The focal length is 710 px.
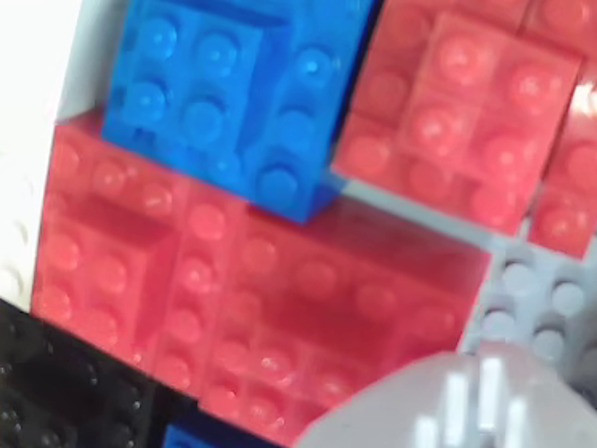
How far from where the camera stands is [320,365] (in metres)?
0.10

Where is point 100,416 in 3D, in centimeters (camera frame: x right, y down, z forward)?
(-3.5, 3.3, 11.8)

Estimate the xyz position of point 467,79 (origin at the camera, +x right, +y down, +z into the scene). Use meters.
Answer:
(0.020, -0.017, 0.082)

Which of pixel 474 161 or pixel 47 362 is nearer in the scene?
pixel 474 161

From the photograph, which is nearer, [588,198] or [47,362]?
[588,198]

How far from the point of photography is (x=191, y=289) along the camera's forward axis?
0.11m

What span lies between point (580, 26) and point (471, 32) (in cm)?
1.5

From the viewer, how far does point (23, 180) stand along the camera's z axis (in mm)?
112

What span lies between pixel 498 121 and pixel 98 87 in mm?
66

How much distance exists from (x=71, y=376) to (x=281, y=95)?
2.46 inches

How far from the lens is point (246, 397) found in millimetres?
107

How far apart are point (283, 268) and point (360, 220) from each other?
15mm

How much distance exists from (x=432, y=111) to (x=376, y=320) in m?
0.03

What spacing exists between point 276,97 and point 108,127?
28 millimetres

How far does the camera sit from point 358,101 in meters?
0.09

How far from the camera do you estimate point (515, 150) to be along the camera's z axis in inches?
3.23

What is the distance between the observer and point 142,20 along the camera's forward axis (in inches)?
3.68

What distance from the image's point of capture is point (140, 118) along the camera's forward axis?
94mm

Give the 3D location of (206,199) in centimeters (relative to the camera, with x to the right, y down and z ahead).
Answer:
(-1.3, -0.3, 10.3)

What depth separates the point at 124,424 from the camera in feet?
0.38
